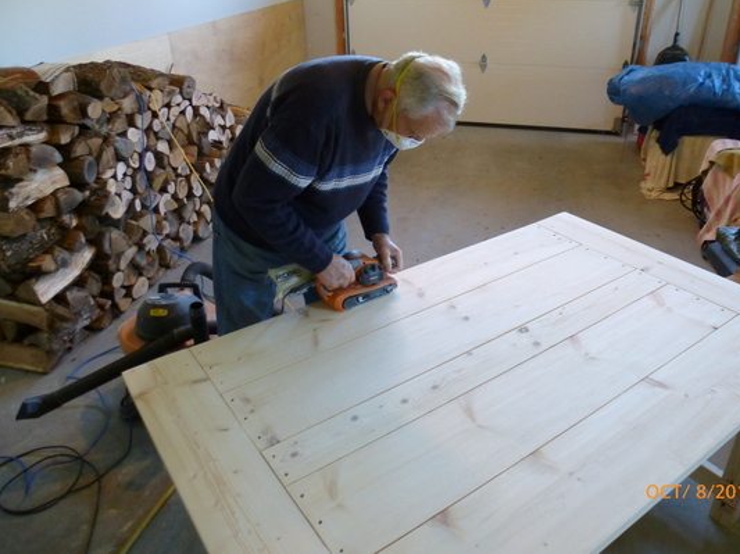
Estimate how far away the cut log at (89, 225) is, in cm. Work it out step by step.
Endpoints: (81, 215), (98, 236)
True size ≈ 11.2 cm
Apparent size = √((98 − 81)² + (236 − 215)²) = 27 px
Focal length ≈ 570 px
Distance = focal length × true size / apparent size = 570 × 11.2 / 27 = 236.4 cm
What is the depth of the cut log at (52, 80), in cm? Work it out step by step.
Endpoints: (35, 86), (77, 86)
True size ≈ 15.8 cm
Apparent size = 77 − 35 = 42 px
Distance = focal length × true size / apparent size = 570 × 15.8 / 42 = 214.4 cm
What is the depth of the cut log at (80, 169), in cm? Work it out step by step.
Endpoints: (62, 166), (97, 166)
True size ≈ 13.6 cm
Apparent size = 97 − 62 = 35 px
Distance = focal length × true size / apparent size = 570 × 13.6 / 35 = 221.5 cm
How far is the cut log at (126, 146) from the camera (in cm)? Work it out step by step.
Endpoints: (119, 136), (126, 160)
True size ≈ 10.6 cm
Apparent size = √((126 − 119)² + (160 − 136)²) = 25 px
Distance = focal length × true size / apparent size = 570 × 10.6 / 25 = 241.7 cm
